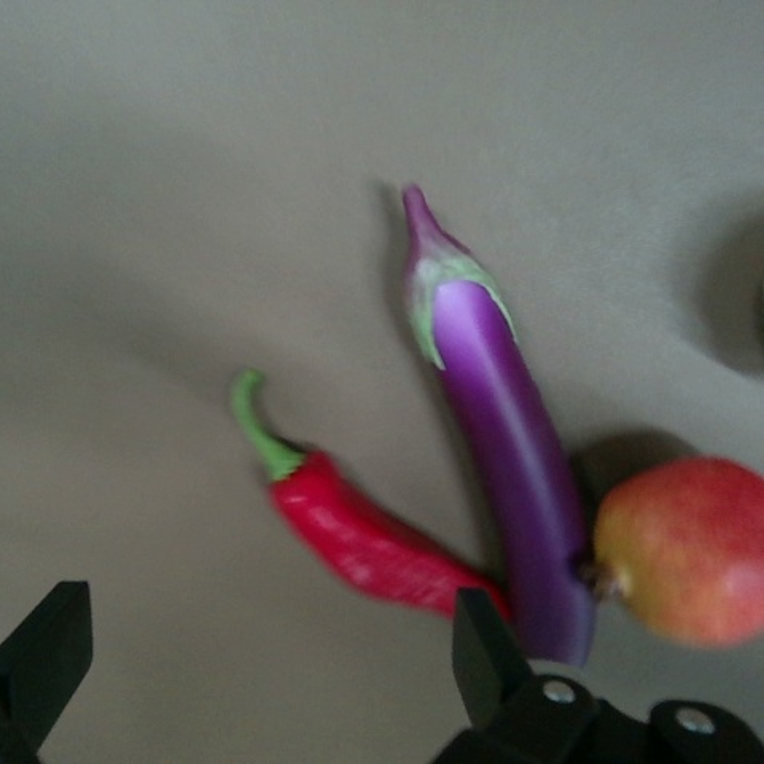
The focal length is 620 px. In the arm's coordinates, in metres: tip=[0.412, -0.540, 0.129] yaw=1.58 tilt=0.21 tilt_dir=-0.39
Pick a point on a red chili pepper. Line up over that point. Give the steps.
Red chili pepper: at (365, 545)
Spot straight below the gripper: (313, 438)
Offset right in the picture: about 0.025 m
Offset up in the picture: about -0.047 m
Picture right, in the arm's axes = (cos(yaw), sin(yaw)) = (cos(1.58), sin(1.58)) = (-0.009, 1.000)
Picture up, in the arm's axes = (-sin(yaw), cos(yaw)) = (-1.000, -0.009)
Move = offset right * picture right + offset up * picture up = 0.025 * (-0.009, 1.000) + (-0.047) * (-1.000, -0.009) = (0.047, 0.025) m
Target = tip + move = (0.412, -0.540) + (0.047, 0.025) = (0.459, -0.515) m
Length of the move = sqrt(0.047^2 + 0.025^2) = 0.053 m
Lined up before moving (within 0.02 m)? 0.053 >= 0.02, so no
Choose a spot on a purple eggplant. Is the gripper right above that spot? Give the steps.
Purple eggplant: at (460, 319)
Spot straight below the gripper: (313, 438)
Offset right in the picture: about 0.063 m
Offset up in the picture: about 0.063 m
Picture right, in the arm's axes = (cos(yaw), sin(yaw)) = (cos(1.58), sin(1.58)) = (-0.009, 1.000)
Picture up, in the arm's axes = (-sin(yaw), cos(yaw)) = (-1.000, -0.009)
Move = offset right * picture right + offset up * picture up = 0.063 * (-0.009, 1.000) + 0.063 * (-1.000, -0.009) = (-0.064, 0.062) m
Target = tip + move = (0.412, -0.540) + (-0.064, 0.062) = (0.348, -0.478) m
Length of the move = sqrt((-0.064)^2 + 0.062^2) = 0.089 m
Lined up (within 0.02 m)? 0.089 >= 0.02, so no
